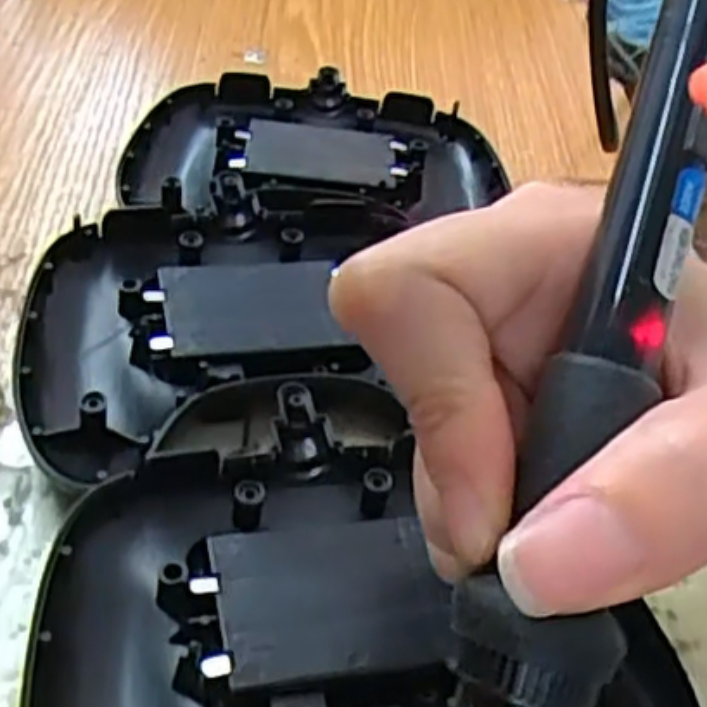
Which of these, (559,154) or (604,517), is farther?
(559,154)

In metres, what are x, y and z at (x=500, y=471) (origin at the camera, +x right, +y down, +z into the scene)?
(0.020, 0.016, 0.143)

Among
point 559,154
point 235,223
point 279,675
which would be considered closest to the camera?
point 279,675

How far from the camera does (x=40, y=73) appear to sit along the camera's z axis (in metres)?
0.38

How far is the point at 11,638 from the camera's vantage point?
0.687 ft

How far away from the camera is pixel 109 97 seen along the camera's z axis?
1.228 ft

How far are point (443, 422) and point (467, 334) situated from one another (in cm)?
1.3

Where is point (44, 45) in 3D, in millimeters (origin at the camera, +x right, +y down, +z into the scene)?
(-125, -124, 397)

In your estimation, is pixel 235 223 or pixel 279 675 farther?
pixel 235 223

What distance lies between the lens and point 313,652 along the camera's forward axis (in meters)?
0.20

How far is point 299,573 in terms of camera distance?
21.3cm

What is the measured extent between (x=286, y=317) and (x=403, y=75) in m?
0.19

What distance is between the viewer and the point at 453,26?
1.532 feet

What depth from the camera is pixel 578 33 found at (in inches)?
18.66

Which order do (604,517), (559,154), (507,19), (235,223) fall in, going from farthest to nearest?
1. (507,19)
2. (559,154)
3. (235,223)
4. (604,517)

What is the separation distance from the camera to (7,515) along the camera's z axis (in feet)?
0.75

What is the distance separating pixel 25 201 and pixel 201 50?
0.12 m

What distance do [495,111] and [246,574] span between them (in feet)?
0.83

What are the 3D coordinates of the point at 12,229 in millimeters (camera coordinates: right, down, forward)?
(-105, -39, 308)

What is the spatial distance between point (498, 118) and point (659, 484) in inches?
11.35

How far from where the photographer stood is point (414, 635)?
0.674 ft

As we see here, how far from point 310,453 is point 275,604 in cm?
4.3

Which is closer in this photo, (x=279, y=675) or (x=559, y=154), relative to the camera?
(x=279, y=675)
